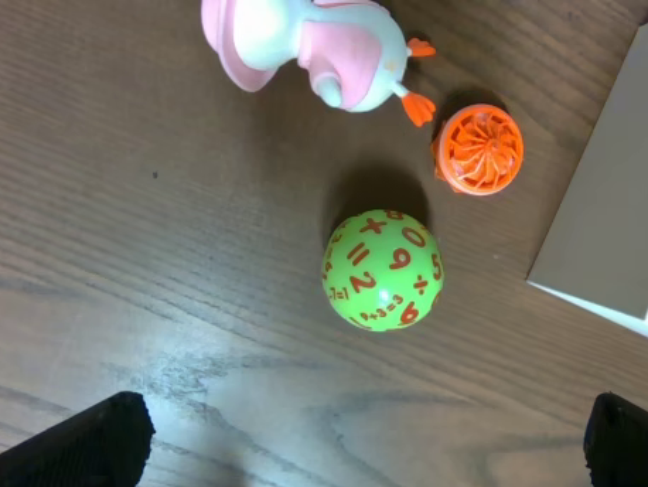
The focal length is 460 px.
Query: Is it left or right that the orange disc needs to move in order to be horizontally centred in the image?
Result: left
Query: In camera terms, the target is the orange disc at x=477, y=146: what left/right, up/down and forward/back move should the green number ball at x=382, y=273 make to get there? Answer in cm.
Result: right 5.6, then up 7.1, then forward 4.1
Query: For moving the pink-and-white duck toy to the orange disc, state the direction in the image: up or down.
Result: down
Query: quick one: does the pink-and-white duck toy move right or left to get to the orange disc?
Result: right
